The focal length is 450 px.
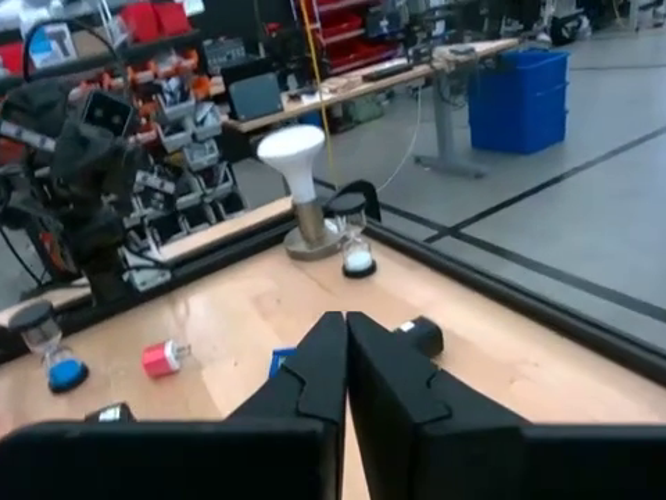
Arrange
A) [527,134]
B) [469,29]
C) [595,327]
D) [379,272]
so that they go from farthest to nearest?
1. [469,29]
2. [527,134]
3. [379,272]
4. [595,327]

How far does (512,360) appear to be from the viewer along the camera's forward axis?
0.41 metres

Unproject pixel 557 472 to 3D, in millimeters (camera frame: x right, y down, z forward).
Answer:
(18, 18, 37)

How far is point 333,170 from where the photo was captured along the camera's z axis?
3.79m

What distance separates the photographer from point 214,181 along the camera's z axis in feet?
7.83

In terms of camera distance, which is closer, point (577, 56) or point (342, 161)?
point (342, 161)

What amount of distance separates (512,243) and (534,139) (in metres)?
1.35

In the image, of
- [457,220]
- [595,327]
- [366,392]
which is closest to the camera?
[366,392]

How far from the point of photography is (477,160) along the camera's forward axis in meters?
3.37

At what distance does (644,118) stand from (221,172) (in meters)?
3.02

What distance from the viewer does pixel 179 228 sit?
2390mm

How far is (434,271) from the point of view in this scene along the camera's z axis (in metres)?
0.56

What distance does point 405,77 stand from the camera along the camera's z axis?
8.594ft

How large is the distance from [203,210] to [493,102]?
7.200 ft

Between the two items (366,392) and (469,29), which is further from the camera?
(469,29)

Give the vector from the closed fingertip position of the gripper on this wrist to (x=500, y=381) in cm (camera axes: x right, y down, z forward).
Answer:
(14.0, 9.3, 28.5)

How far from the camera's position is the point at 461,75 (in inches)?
131.84

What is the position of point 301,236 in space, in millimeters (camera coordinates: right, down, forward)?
(-49, -20, 680)

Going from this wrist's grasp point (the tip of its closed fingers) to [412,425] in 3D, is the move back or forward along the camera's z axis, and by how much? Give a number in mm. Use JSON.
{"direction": "back", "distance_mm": 50}

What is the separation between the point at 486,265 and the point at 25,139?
2.00 meters

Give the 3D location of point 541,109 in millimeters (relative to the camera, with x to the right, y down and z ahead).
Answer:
(1416, -961, 3181)

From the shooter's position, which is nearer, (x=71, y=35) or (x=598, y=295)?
(x=598, y=295)

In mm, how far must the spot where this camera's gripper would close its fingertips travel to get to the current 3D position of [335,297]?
448

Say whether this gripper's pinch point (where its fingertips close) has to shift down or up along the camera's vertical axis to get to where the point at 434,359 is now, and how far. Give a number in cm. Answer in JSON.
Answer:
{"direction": "down", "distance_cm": 8.4}

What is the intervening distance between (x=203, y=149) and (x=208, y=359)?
193.3 centimetres

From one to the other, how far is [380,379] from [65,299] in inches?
28.04

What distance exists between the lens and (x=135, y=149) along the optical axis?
446 mm
